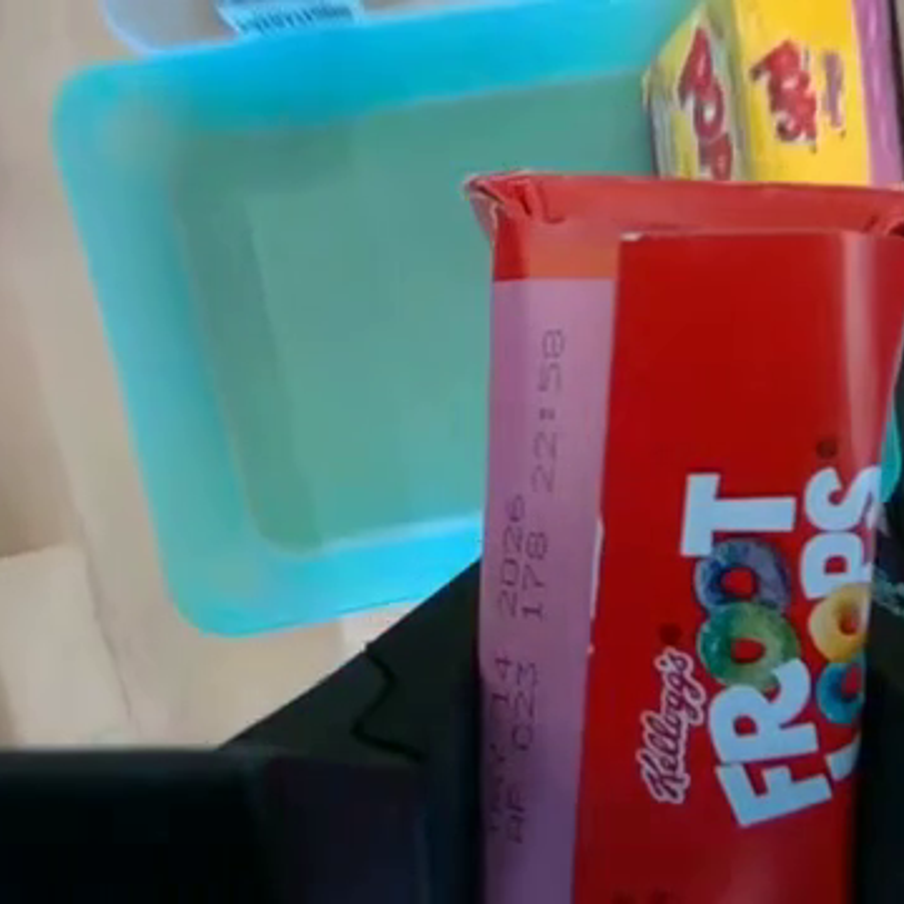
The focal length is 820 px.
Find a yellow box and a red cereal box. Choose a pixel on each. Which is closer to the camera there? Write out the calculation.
Yellow box: at (767, 84), depth ≈ 20.5 cm
Red cereal box: at (701, 300), depth ≈ 6.4 cm
Depths: 6.4 < 20.5
Closer: red cereal box
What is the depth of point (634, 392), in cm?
6.5
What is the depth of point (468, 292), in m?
0.329
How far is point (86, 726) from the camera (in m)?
0.343
